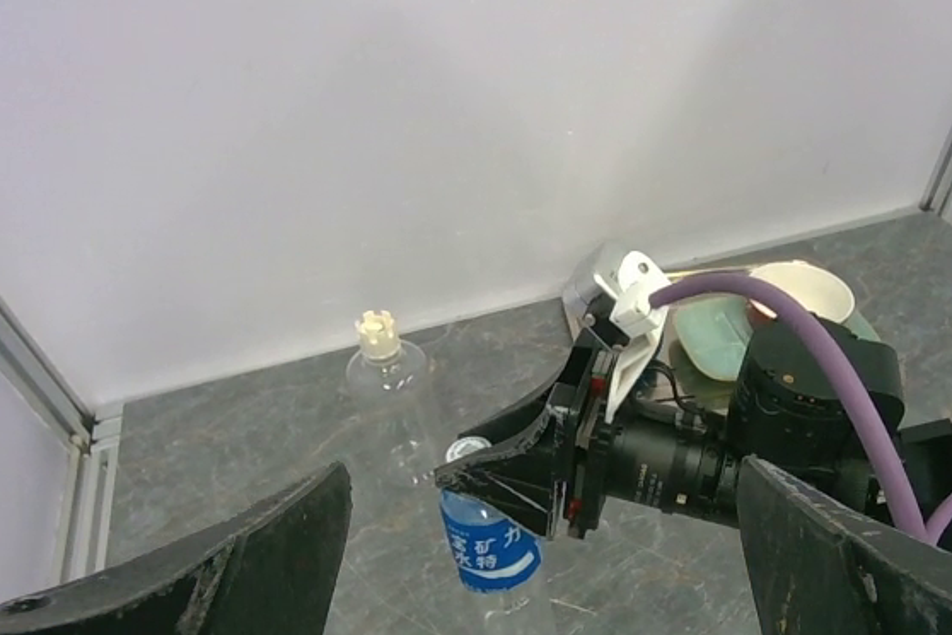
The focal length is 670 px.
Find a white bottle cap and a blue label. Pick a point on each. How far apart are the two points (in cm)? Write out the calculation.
White bottle cap: at (379, 342), depth ≈ 53.5 cm
Blue label: at (497, 555), depth ≈ 42.1 cm
Gap in the image plane ≈ 17.6 cm
Depth gap = 53.5 − 42.1 = 11.4 cm
Straight-line distance = √(gap in the image plane² + depth gap²) = √(17.6² + 11.4²) = 21.0 cm
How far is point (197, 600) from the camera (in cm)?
8.9
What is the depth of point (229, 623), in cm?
9.7
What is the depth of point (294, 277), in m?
0.742
